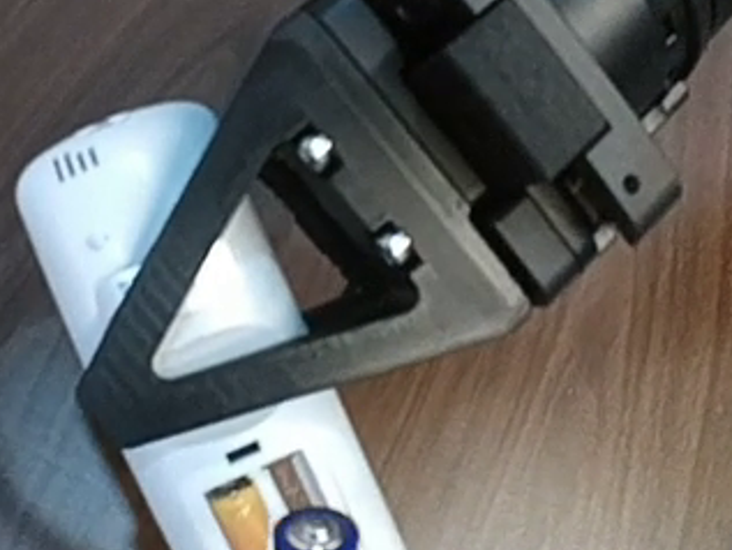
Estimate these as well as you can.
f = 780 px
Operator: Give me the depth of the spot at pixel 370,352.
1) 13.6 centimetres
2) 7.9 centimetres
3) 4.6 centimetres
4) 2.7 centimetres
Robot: 1) 13.6 centimetres
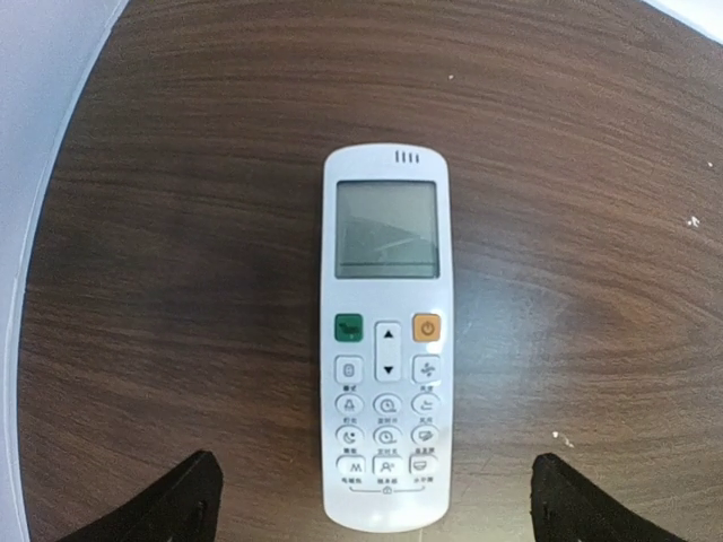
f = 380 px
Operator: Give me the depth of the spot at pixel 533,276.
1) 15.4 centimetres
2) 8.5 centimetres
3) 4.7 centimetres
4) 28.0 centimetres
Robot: 1) 15.4 centimetres
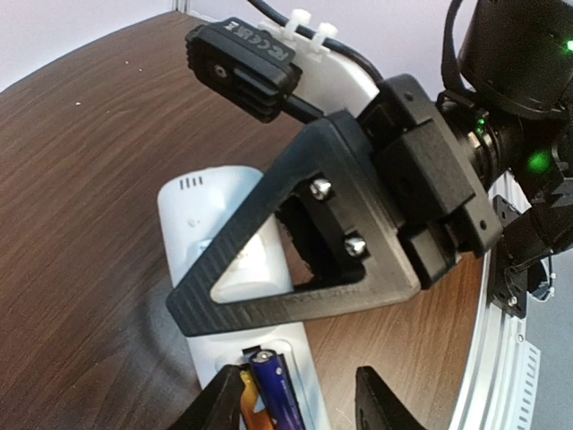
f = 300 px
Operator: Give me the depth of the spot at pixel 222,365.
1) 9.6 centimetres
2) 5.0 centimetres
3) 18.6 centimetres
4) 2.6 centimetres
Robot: 1) 9.6 centimetres
